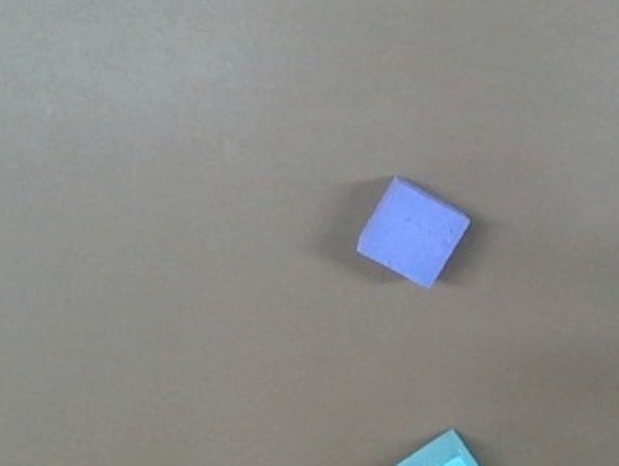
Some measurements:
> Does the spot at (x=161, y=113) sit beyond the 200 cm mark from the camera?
no
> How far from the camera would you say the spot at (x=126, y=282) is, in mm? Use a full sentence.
The z-distance from the camera to the spot at (x=126, y=282) is 693 mm.
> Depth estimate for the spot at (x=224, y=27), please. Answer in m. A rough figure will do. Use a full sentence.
From the viewpoint of this photo, the spot at (x=224, y=27) is 0.66 m away.
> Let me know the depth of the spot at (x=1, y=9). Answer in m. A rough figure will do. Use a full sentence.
The depth of the spot at (x=1, y=9) is 0.67 m.
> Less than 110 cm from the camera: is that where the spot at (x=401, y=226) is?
yes
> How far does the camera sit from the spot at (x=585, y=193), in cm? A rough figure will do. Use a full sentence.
From where the picture was taken, the spot at (x=585, y=193) is about 66 cm away.
